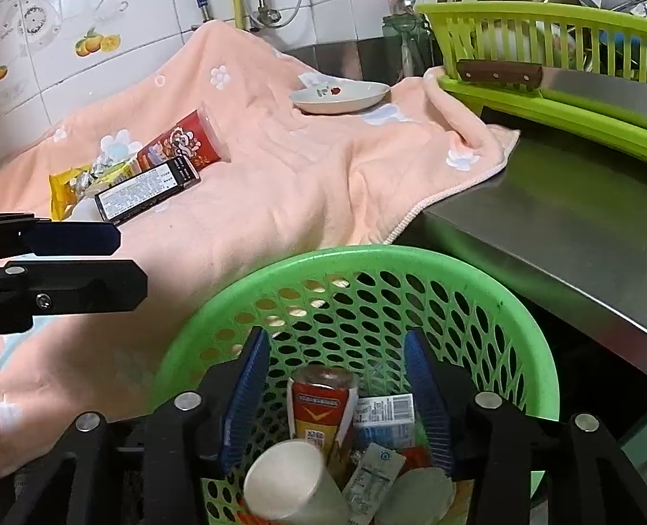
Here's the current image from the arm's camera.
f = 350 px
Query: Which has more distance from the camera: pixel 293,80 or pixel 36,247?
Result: pixel 293,80
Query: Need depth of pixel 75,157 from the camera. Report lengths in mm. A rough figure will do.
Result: 539
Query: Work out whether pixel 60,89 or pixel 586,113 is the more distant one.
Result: pixel 60,89
